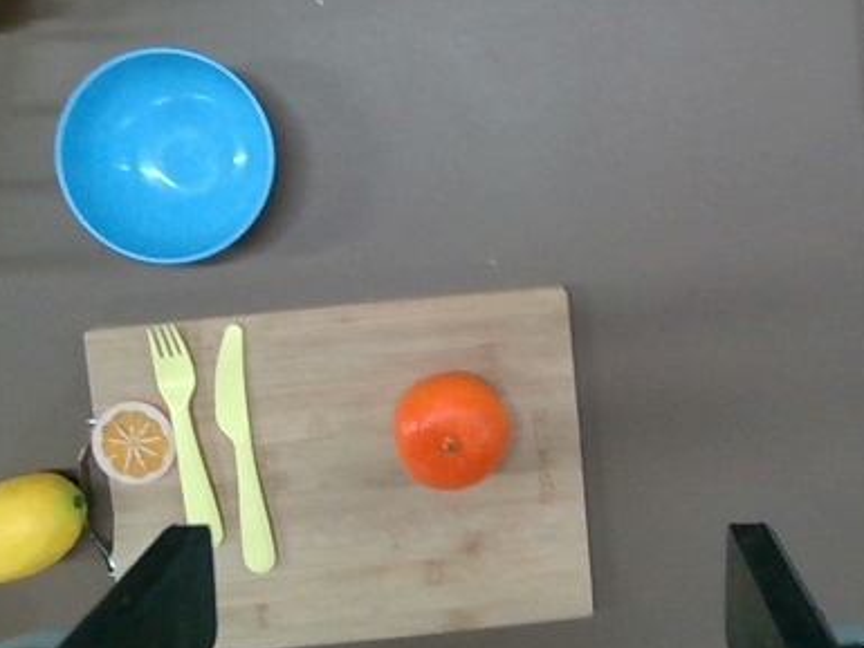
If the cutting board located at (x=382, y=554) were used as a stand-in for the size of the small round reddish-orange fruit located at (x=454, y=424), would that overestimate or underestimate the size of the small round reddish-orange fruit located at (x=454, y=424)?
overestimate
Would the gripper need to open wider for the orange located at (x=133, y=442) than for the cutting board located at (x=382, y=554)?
no
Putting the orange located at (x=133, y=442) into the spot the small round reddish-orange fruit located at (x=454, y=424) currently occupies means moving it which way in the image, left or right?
right
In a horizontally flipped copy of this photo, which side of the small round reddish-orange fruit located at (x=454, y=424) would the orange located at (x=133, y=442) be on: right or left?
right
